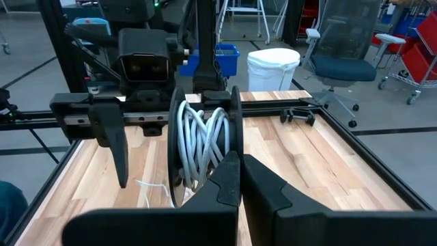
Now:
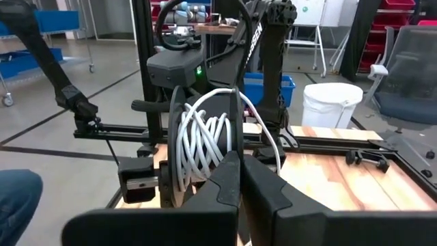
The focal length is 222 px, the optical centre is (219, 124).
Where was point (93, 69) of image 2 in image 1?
[8, 50]
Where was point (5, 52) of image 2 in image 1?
out of view
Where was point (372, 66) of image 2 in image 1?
[307, 30]
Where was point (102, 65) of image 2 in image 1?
[20, 45]
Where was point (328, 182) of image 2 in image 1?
[264, 141]
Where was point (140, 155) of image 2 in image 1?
[71, 141]
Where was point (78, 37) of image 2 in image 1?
out of view
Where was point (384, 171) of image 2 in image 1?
[311, 125]
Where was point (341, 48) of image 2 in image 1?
[281, 14]
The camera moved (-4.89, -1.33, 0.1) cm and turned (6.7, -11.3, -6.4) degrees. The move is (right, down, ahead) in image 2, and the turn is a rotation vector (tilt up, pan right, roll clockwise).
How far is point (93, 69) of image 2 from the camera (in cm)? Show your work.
In image 1: (8, 50)
Lens distortion: small
Without the rotation = (8, 50) rotated by (-6.7, 11.3, 6.4) degrees = (90, 69)
Shift in x = 90 − 93 = -3 px, too small to triangulate
Estimated depth ≈ 414.8 cm
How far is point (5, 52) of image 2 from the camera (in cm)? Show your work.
In image 1: out of view, so can't triangulate
Estimated depth ≈ 303.8 cm
